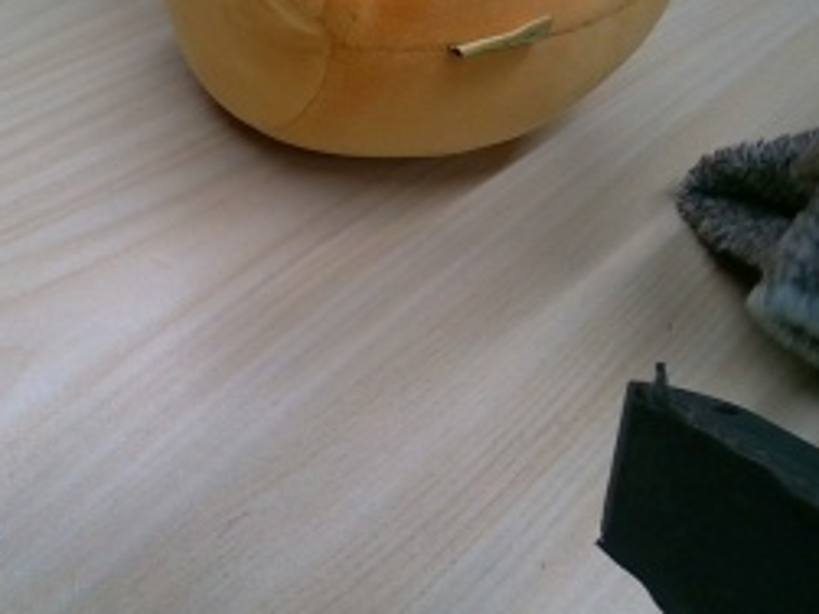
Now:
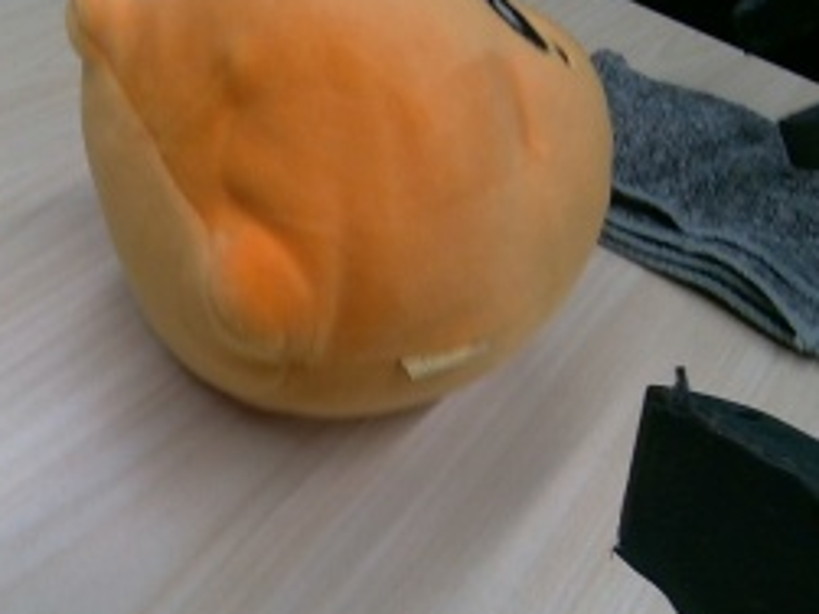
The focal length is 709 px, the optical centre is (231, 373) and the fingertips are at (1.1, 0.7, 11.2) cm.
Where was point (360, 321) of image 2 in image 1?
out of view
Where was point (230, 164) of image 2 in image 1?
out of view
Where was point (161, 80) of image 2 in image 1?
out of view
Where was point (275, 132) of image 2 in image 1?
out of view
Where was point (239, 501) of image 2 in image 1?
[272, 241]
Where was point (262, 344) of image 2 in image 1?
[302, 5]
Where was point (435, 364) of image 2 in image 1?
[491, 39]
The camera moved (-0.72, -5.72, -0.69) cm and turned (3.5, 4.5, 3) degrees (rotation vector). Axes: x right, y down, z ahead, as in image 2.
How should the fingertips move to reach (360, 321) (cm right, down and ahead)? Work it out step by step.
Match in image 1: out of view, so can't triangulate
Depth by eye ~ 14.7 cm
Right of the camera = (x - centre x) * depth / focal length = (360 - 231) * 14.7 / 709 = 2.7 cm
Down from the camera = (y - centre y) * depth / focal length = (321 - 373) * 14.7 / 709 = -1.1 cm
Offset = (right, down, depth) - fingertips = (2.7, -1.1, 14.7) - (1.1, 0.7, 11.2) = (1.6, -1.8, 3.5) cm
Between the fingers? no
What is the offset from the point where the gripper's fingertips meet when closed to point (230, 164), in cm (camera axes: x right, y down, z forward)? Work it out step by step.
Match in image 1: out of view, so can't triangulate
Depth by eye ~ 14.4 cm
Right of the camera = (x - centre x) * depth / focal length = (230 - 231) * 14.4 / 709 = 0.0 cm
Down from the camera = (y - centre y) * depth / focal length = (164 - 373) * 14.4 / 709 = -4.2 cm
Offset = (right, down, depth) - fingertips = (0.0, -4.2, 14.4) - (1.1, 0.7, 11.2) = (-1.1, -4.9, 3.2) cm
Between the fingers? no
